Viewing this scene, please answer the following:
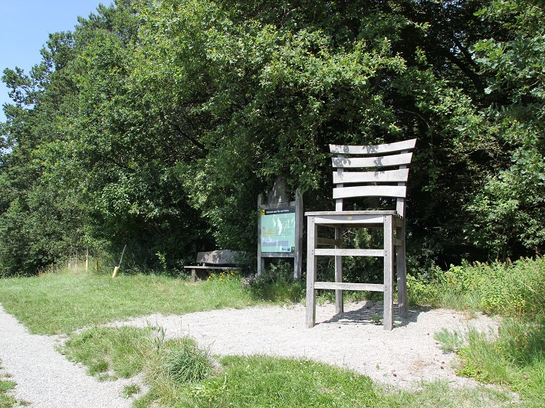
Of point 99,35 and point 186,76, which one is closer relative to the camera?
point 186,76

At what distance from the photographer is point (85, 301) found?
28.8ft

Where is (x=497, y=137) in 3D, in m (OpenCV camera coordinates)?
(4.57, -1.36, 9.61)

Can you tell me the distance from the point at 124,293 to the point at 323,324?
536cm

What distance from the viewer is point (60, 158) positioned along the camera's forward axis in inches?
583

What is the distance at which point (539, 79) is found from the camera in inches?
221

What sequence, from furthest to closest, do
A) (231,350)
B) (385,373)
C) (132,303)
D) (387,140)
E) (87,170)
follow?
(87,170)
(387,140)
(132,303)
(231,350)
(385,373)

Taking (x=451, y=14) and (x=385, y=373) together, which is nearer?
(x=385, y=373)

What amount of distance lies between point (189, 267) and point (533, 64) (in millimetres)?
11048

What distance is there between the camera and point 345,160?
6.88m

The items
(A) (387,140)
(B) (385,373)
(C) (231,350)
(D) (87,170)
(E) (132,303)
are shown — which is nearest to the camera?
(B) (385,373)

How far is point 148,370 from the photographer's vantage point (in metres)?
4.23

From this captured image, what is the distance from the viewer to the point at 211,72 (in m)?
9.76

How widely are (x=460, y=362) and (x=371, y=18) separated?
7115 mm

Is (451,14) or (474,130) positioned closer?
(474,130)

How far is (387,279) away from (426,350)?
3.66 feet

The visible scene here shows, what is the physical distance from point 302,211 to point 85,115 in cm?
843

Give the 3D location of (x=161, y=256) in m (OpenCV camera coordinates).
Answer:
(-3.56, 1.67, 15.02)

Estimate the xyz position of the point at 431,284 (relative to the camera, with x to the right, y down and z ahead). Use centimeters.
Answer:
(278, 141, 826)

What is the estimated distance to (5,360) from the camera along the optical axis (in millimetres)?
5079

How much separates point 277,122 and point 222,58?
1.63 meters

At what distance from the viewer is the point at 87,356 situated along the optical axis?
498cm

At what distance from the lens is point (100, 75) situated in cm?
1489
